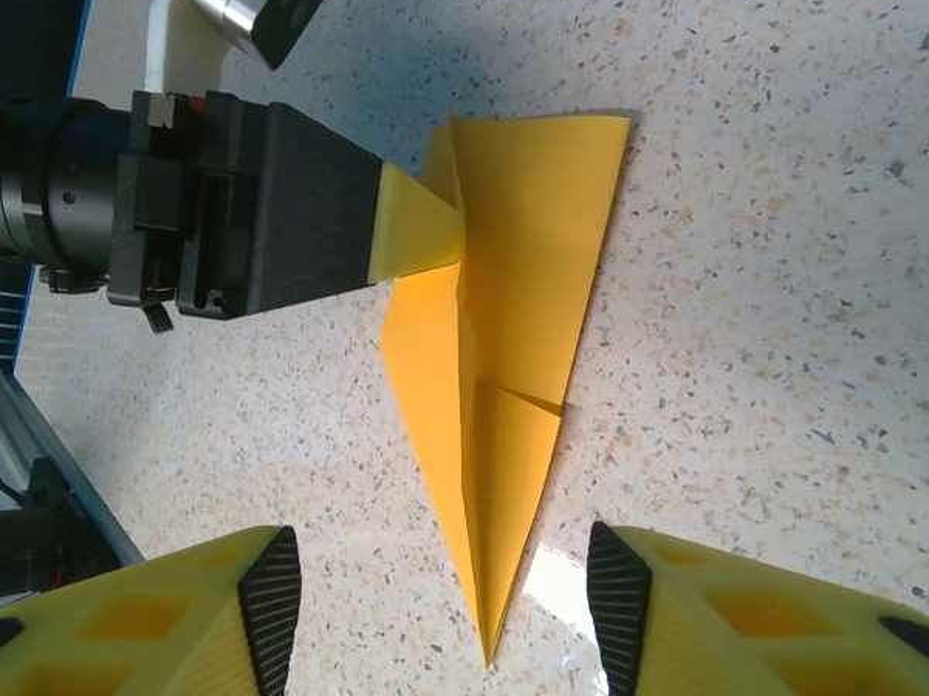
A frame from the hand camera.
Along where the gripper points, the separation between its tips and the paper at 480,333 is 136 mm.
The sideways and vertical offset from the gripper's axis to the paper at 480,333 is 15 mm right and 29 mm down.
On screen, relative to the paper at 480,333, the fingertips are lower.
